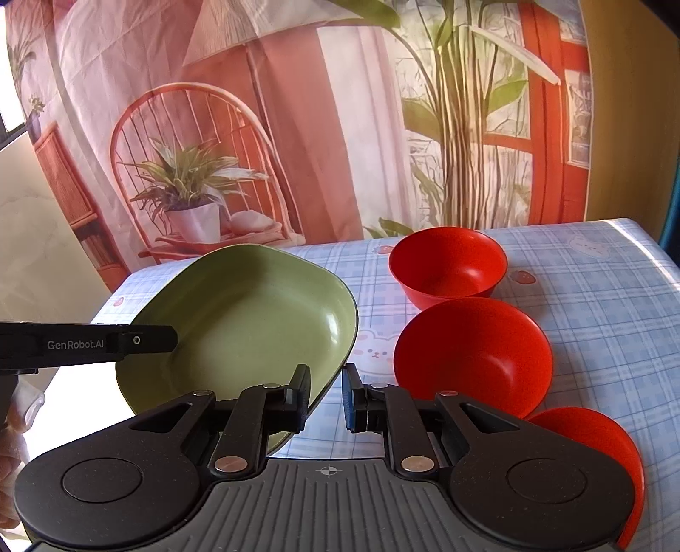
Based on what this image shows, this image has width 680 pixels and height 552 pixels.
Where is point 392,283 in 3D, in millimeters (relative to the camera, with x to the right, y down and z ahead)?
(77, -16, 366)

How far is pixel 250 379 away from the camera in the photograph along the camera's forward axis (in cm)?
17.8

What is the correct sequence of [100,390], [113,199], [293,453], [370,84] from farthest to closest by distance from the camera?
[113,199] > [370,84] > [100,390] > [293,453]

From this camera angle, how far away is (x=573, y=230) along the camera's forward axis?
36.1 cm

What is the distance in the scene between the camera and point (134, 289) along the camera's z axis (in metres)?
0.516

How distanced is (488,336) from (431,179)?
0.995 ft

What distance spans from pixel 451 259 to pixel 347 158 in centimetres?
24.5

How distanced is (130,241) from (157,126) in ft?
1.182

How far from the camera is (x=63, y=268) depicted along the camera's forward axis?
83.8 centimetres

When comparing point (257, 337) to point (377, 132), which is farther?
point (377, 132)

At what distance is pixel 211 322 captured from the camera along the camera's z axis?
8.14 inches

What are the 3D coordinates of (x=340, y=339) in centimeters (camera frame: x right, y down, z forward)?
(0.8, 2.4, 17.5)

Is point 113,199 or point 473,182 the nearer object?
point 473,182

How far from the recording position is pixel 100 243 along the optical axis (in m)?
0.744

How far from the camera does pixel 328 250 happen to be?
0.459 m

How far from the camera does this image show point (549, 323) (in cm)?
26.1

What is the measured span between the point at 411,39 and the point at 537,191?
293 mm

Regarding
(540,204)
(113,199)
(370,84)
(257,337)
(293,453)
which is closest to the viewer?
(257,337)

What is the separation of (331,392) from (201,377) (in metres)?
0.127

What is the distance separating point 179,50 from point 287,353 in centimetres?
52.7

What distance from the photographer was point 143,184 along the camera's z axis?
0.578 meters

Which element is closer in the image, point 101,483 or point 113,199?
point 101,483

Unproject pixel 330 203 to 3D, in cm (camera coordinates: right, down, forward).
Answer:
(0.5, -16.2, 53.9)
